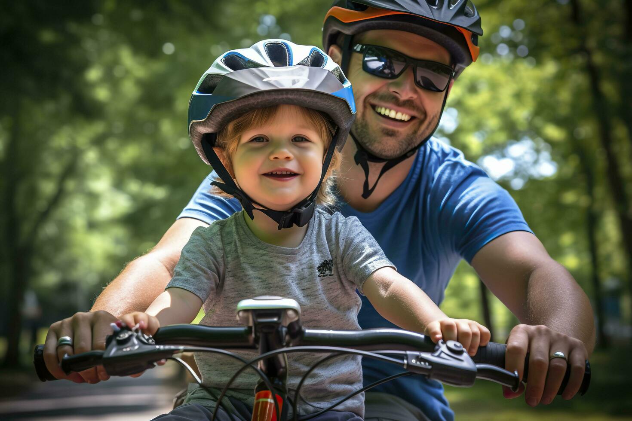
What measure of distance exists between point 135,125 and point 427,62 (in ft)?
45.1

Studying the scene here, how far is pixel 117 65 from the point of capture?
54.1 feet

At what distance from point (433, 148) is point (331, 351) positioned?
2187 millimetres

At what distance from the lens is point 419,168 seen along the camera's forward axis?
11.8ft

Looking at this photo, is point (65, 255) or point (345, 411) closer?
point (345, 411)

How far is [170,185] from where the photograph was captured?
1491 cm

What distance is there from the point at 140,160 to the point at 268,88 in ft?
49.4

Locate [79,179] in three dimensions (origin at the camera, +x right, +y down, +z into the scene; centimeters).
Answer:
(-751, -99, 2111)

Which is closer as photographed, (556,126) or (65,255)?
(556,126)

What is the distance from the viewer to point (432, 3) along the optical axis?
3.56 m

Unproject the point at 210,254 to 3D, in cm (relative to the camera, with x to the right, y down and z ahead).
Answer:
(-39, 16, 246)

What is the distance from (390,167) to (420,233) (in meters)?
0.38

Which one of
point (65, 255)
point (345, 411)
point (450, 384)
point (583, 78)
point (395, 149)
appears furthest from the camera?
point (65, 255)

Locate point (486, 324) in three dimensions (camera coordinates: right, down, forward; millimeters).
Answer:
(4450, 2980, 17375)

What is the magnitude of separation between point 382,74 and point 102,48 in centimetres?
1327

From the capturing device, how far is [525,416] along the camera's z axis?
41.0 ft

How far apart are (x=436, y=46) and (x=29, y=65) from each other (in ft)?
35.2

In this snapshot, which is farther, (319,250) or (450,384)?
(319,250)

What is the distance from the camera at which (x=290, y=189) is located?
2.43 m

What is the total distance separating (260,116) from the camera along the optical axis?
2.43 metres

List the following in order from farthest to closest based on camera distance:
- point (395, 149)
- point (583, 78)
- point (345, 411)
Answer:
1. point (583, 78)
2. point (395, 149)
3. point (345, 411)

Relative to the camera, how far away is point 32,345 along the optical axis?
3086cm

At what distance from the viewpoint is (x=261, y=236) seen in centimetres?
262
